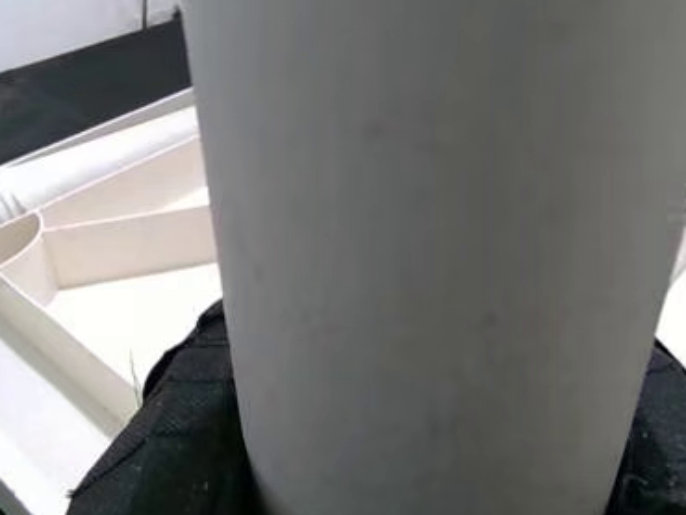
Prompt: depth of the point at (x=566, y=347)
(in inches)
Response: 2.1 in

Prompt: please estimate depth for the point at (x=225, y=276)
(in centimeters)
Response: 6.1 cm

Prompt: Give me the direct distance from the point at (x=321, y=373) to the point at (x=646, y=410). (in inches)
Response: 1.3 in

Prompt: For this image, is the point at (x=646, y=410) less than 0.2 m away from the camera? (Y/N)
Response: Y

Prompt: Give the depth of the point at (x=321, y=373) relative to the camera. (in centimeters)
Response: 5.6 cm

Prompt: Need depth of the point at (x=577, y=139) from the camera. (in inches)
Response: 1.9 in

